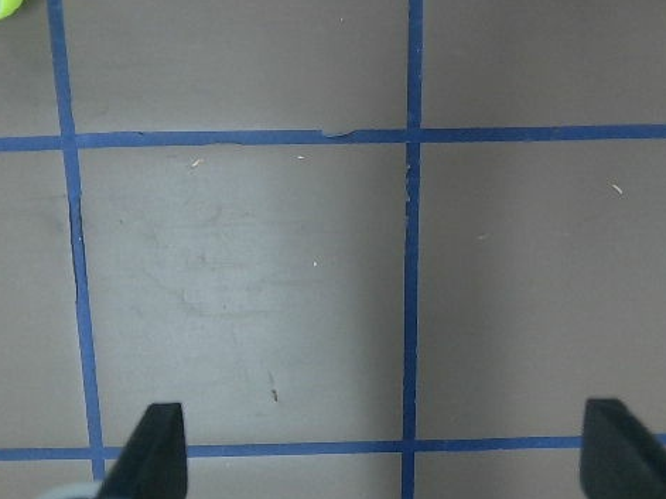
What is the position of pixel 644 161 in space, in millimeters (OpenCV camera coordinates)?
(222, -62, 470)

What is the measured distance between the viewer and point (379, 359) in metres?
0.50

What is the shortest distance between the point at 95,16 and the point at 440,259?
291 millimetres

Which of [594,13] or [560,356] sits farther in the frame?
[560,356]

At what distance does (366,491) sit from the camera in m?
0.52

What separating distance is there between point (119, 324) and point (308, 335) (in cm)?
14.0

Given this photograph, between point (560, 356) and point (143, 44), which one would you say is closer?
point (143, 44)

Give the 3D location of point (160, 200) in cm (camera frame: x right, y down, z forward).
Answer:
(-12.2, -3.5, 47.0)

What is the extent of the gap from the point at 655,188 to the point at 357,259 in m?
0.22

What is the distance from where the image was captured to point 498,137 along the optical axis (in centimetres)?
46.5

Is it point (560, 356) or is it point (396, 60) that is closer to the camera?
point (396, 60)

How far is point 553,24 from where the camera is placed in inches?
17.70

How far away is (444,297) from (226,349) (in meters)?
0.17

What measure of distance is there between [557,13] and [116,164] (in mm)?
320

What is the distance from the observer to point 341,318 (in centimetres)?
49.1

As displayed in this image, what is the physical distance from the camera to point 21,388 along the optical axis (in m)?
0.50

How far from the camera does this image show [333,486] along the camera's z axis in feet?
1.71

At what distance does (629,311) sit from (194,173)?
33.7 centimetres

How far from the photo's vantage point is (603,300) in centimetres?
49.2

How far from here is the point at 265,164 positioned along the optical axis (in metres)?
0.47

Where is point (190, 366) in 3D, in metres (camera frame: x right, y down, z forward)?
(-0.107, 0.088, 0.497)

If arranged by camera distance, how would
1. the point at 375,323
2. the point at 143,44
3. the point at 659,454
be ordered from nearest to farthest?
the point at 659,454 → the point at 143,44 → the point at 375,323

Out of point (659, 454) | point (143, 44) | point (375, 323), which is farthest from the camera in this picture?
point (375, 323)
